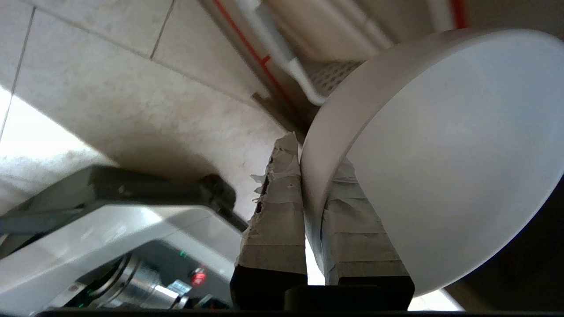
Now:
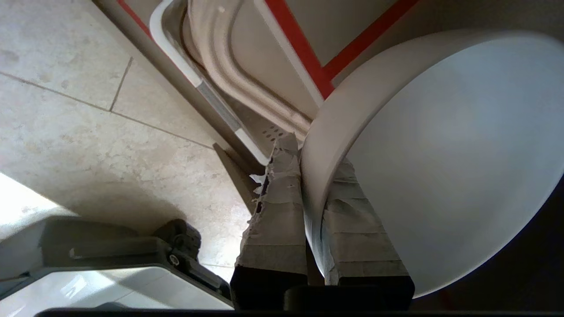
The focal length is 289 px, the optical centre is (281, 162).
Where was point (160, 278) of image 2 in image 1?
[203, 220]
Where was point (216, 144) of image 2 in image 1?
[256, 94]
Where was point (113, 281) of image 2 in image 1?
[161, 219]
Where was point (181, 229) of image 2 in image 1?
[217, 181]
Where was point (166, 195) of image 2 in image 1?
[202, 150]
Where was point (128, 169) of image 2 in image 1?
[166, 121]
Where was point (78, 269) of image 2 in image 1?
[129, 203]
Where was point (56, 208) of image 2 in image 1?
[99, 156]
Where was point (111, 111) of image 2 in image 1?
[151, 58]
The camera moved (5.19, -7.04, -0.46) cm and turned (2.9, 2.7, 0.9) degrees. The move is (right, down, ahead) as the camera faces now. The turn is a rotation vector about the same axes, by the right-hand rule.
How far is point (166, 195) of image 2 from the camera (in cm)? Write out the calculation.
Same point in image 1: (202, 150)
Lens distortion: small
Without the rotation = (202, 150) rotated by (-2.9, -2.7, -0.9) degrees = (187, 166)
Disparity in y = 166 - 195 = -29 px
Pixels from centre = 166 - 162 = 4 px
Depth = (focal length · move down - pixels from centre · move ahead) / disparity = (289 · (-7.04) - 4 · (-0.46)) / (-29) = (-2034.56 - (-1.84)) / (-29) = -2032.72 / (-29) = 70.1 cm
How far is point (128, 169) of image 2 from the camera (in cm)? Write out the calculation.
Same point in image 1: (166, 121)
Lens distortion: small
Without the rotation = (166, 121) rotated by (-2.9, -2.7, -0.9) degrees = (150, 137)
Disparity in y = 137 - 169 = -32 px
Pixels from centre = 137 - 162 = -25 px
Depth = (focal length · move down - pixels from centre · move ahead) / disparity = (289 · (-7.04) - (-25) · (-0.46)) / (-32) = (-2034.56 - 11.5) / (-32) = -2046.06 / (-32) = 63.9 cm
